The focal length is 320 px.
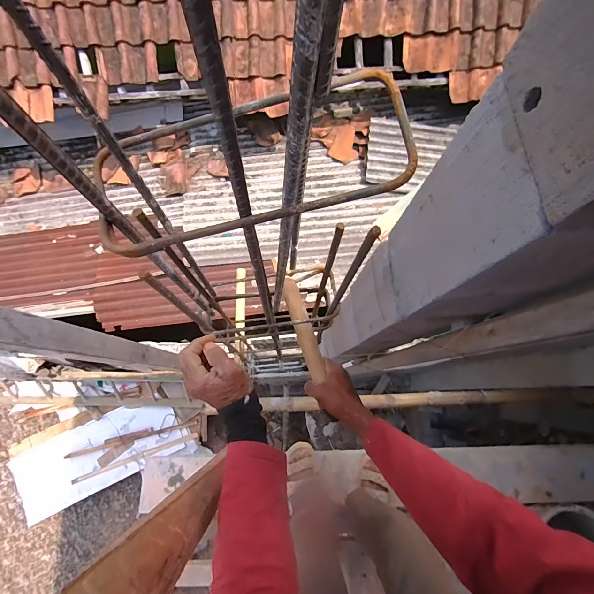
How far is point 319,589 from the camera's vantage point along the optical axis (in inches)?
22.56

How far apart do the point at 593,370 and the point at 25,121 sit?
71.32 inches

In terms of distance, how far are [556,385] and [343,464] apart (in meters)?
1.151

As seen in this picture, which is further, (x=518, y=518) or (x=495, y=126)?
(x=518, y=518)

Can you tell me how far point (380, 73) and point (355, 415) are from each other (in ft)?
1.485

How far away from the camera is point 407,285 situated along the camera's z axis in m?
0.311

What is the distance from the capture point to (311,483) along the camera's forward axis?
3.678ft

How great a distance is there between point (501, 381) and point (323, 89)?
227.3cm

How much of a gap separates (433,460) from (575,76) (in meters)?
0.448

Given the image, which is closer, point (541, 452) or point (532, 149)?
point (532, 149)

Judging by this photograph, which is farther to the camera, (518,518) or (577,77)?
(518,518)

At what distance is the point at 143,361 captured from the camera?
55.3 centimetres

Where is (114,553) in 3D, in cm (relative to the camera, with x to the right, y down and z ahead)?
(-14.3, 20.0, 25.0)

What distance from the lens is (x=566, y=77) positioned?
0.129 metres

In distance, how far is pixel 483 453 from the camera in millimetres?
1173

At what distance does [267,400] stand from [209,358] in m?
0.979

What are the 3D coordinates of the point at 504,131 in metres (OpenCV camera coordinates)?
(0.108, -0.086, 0.167)

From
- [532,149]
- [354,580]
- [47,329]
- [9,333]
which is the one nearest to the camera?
[532,149]

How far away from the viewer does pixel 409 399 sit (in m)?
1.372

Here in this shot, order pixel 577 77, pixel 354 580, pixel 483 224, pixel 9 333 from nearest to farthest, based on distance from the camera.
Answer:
1. pixel 577 77
2. pixel 483 224
3. pixel 9 333
4. pixel 354 580

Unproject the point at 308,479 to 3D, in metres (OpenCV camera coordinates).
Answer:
(0.040, 0.641, 1.124)

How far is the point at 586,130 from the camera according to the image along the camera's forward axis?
12.1cm

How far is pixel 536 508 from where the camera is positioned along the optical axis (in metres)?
1.101
